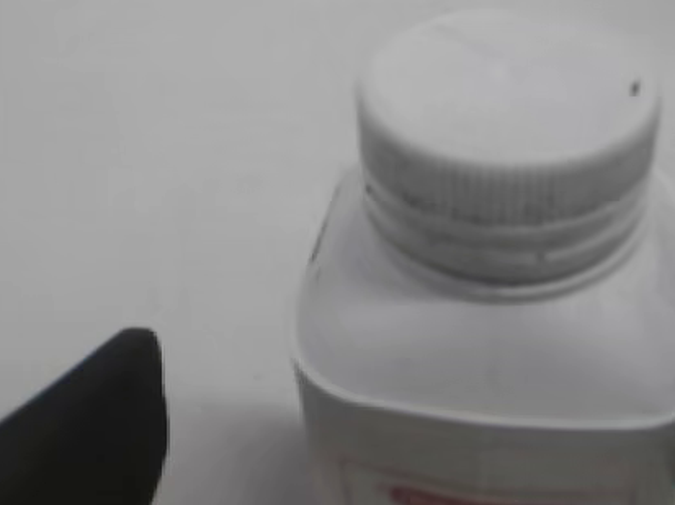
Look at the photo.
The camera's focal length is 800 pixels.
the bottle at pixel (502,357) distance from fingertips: 2.4 cm
